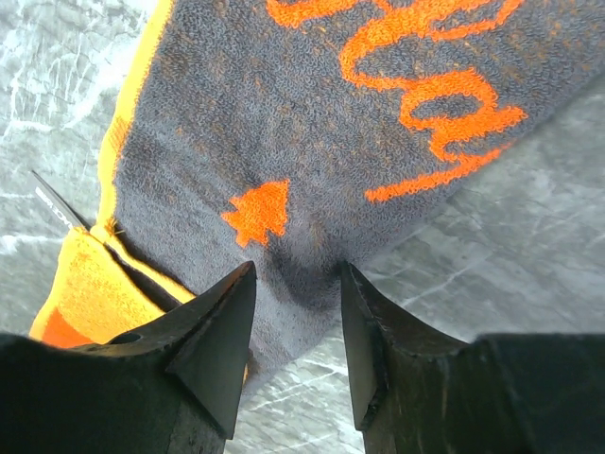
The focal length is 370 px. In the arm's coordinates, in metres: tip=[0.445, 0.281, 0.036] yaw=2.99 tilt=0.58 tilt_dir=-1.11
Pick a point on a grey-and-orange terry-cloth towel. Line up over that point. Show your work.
Grey-and-orange terry-cloth towel: at (285, 134)
Spot straight below the gripper: (309, 255)
Gap right in the image ≈ -0.009 m
Gap up in the image ≈ 0.051 m
Image right, in the arm's axes = (cos(yaw), sin(yaw)) = (cos(2.99), sin(2.99)) = (-0.989, 0.151)
Image up, in the arm's axes = (-sin(yaw), cos(yaw)) = (-0.151, -0.989)
Move = gap right × image right + gap up × image up = -0.009 × (-0.989, 0.151) + 0.051 × (-0.151, -0.989) = (0.001, -0.052) m
Target = tip + move = (0.445, 0.281) + (0.001, -0.052) = (0.446, 0.229) m
Length of the move = √(0.001² + (-0.052)²) = 0.052 m
Lined up before moving (within 0.02 m)? 0.052 ≥ 0.02, so no
